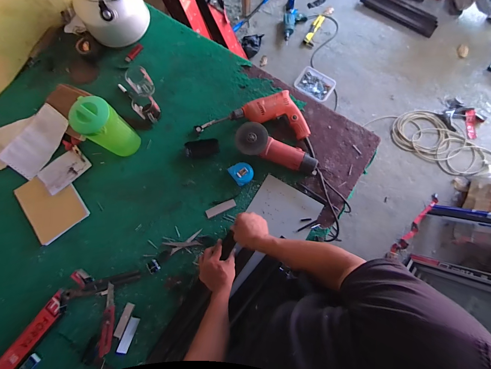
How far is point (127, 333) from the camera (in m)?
0.68
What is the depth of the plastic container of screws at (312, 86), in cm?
153.4
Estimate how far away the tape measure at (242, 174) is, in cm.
76.2
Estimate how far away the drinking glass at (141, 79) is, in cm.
81.1
